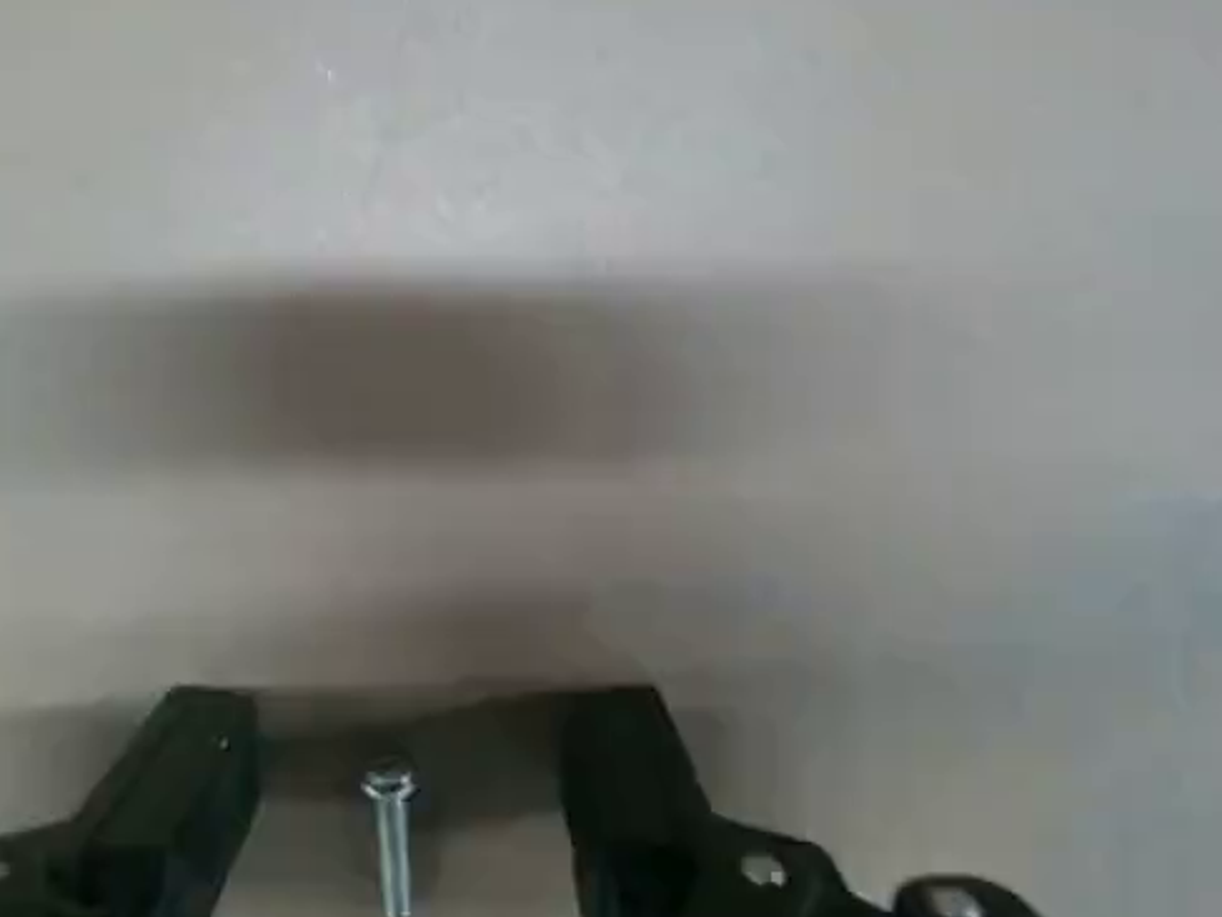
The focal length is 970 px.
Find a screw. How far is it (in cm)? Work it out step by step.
Location: (389, 785)
Opposite edges: (384, 762), (410, 903)
Apparent size = sqrt((410 - 384)^2 + (903 - 762)^2) = 143 px
Real size: about 2.5 cm
Depth = focal length * real size / apparent size = 970 * 2.5 / 143 = 17.0 cm
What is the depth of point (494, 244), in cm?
14.9
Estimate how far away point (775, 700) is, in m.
0.160
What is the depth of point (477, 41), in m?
0.145
